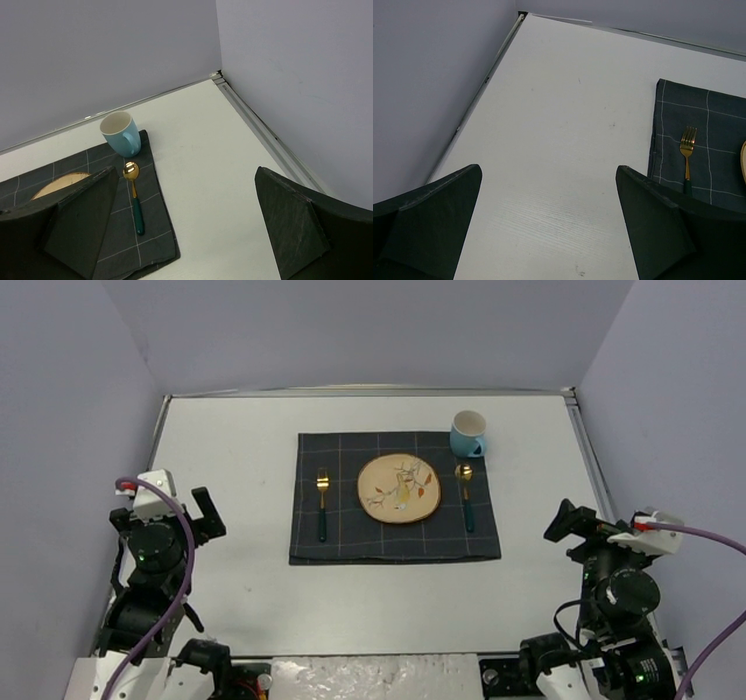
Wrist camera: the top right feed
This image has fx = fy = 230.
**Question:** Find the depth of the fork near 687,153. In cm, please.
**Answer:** Somewhere near 42.8 cm.

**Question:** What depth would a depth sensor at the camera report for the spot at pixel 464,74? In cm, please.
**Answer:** 49.8 cm from the camera.

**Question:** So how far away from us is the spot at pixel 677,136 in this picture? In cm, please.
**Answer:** I'd estimate 44.5 cm.

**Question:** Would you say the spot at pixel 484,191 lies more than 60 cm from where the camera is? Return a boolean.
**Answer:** False

